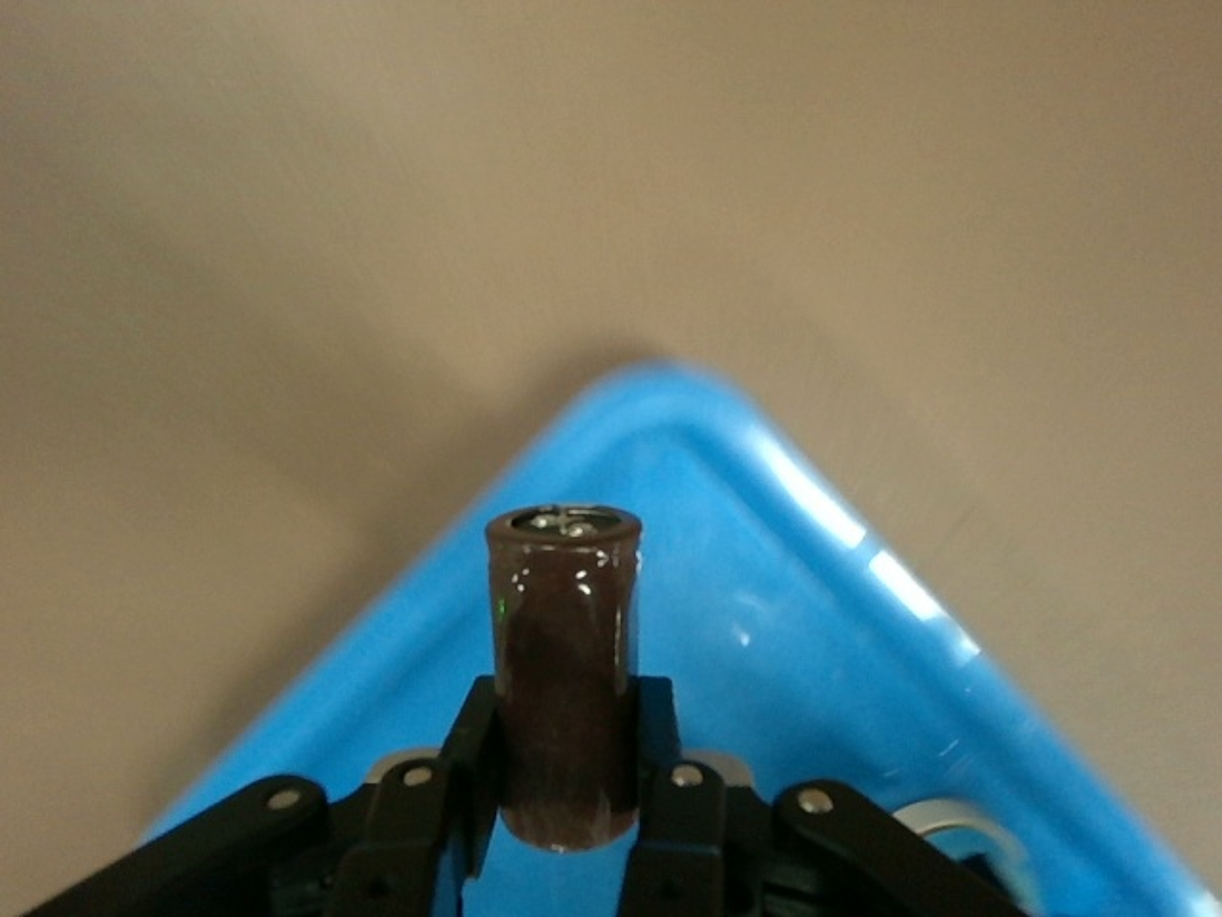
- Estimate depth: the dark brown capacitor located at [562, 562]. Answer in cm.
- 12.3cm
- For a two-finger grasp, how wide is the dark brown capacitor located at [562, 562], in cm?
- 2.4cm
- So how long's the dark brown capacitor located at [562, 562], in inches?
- 2.4in
